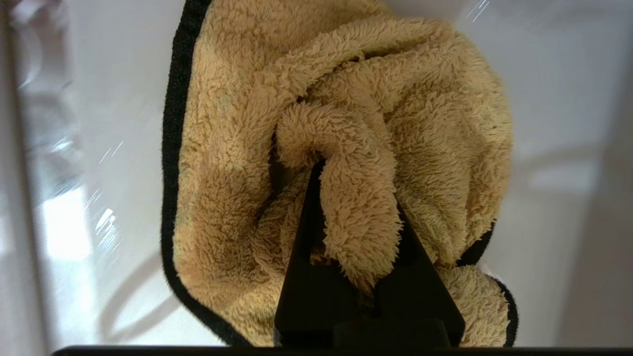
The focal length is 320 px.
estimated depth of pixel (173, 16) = 0.122 metres
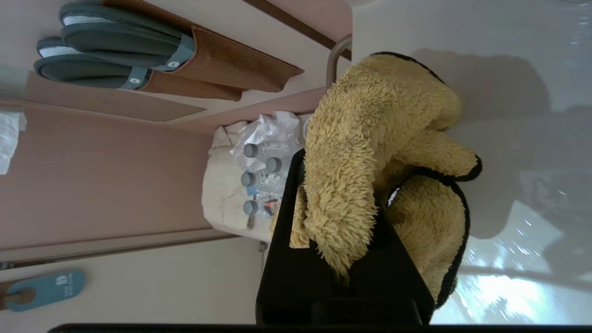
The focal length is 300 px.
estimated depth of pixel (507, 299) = 0.217 metres
